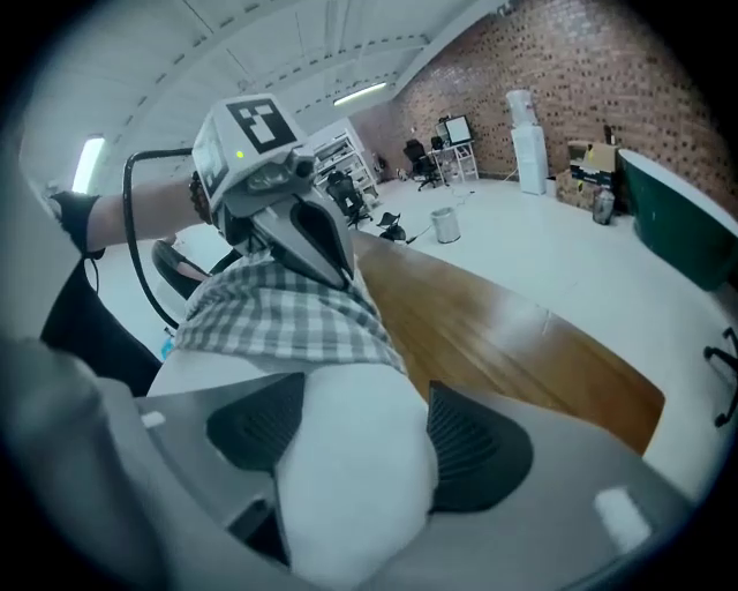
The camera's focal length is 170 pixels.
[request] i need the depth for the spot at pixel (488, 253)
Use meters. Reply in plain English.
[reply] Somewhere near 1.29 metres.
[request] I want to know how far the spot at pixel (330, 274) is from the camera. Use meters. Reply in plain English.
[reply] About 0.18 metres from the camera.
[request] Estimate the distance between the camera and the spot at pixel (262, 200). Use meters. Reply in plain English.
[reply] I'd say 0.14 metres.
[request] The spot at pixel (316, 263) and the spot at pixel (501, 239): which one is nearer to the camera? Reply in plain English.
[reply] It's the spot at pixel (316, 263).
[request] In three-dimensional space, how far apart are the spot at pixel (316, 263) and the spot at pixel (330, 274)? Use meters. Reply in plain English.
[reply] Looks like 0.02 metres.
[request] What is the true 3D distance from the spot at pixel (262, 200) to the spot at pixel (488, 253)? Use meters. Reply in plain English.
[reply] Straight line: 1.61 metres.
